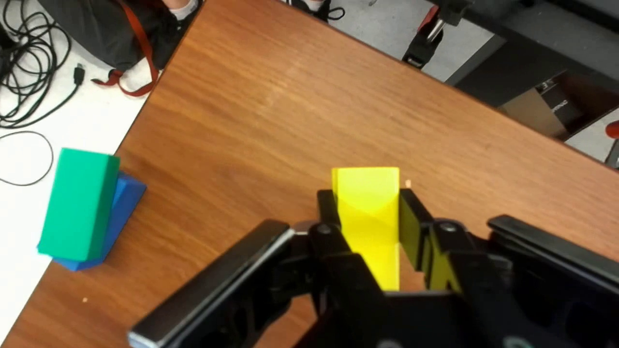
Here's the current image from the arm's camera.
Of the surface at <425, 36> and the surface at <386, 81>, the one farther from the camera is the surface at <425, 36>.
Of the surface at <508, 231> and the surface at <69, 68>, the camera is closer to the surface at <508, 231>.
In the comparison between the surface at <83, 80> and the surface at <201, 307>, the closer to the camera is the surface at <201, 307>.
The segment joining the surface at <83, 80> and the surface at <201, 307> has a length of 122.4 cm.
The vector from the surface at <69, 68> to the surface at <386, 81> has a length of 115.8 cm.
